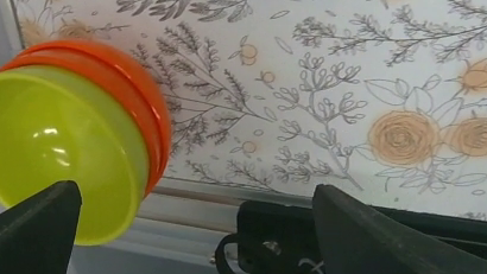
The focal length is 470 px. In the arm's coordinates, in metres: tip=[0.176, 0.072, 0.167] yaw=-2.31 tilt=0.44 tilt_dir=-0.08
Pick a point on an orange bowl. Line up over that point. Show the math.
Orange bowl: at (75, 62)
Where the gripper would land: (270, 37)
Offset right in the image ≈ -0.091 m
Offset up in the image ≈ -0.001 m
Image right, in the arm's axes = (cos(yaw), sin(yaw)) = (cos(-2.31), sin(-2.31)) = (-0.674, -0.739)
Image up, in the arm's axes = (-sin(yaw), cos(yaw)) = (0.739, -0.674)
Move = offset right × image right + offset up × image up = -0.091 × (-0.674, -0.739) + (-0.001) × (0.739, -0.674) = (0.061, 0.068) m
Target = tip + move = (0.176, 0.072) + (0.061, 0.068) = (0.237, 0.140) m
Length of the move = √(0.061² + 0.068²) = 0.091 m
Lined up before the move (within 0.02 m)? 0.091 ≥ 0.02, so no
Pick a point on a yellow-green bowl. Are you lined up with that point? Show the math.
Yellow-green bowl: at (40, 127)
Where the gripper would land: (270, 37)
Offset right in the image ≈ -0.135 m
Offset up in the image ≈ -0.057 m
Image right, in the arm's axes = (cos(yaw), sin(yaw)) = (cos(-2.31), sin(-2.31)) = (-0.674, -0.739)
Image up, in the arm's axes = (-sin(yaw), cos(yaw)) = (0.739, -0.674)
Move = offset right × image right + offset up × image up = -0.135 × (-0.674, -0.739) + (-0.057) × (0.739, -0.674) = (0.049, 0.138) m
Target = tip + move = (0.176, 0.072) + (0.049, 0.138) = (0.225, 0.210) m
Length of the move = √(0.049² + 0.138²) = 0.146 m
Lined up (within 0.02 m)? 0.146 ≥ 0.02, so no
